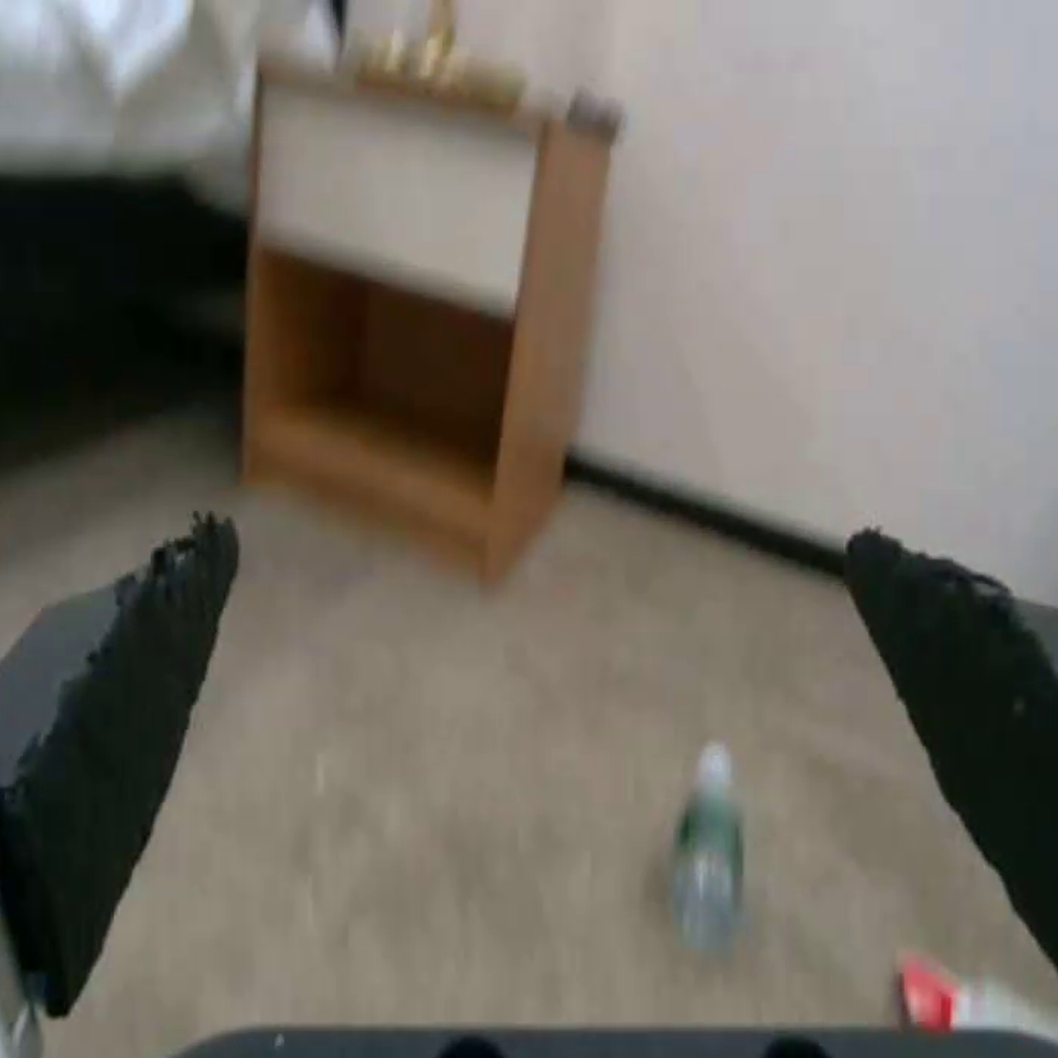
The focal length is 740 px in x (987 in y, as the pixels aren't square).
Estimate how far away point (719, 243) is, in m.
1.133
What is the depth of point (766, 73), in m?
1.063
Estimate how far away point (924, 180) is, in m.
1.019
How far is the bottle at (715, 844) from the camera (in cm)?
59.2
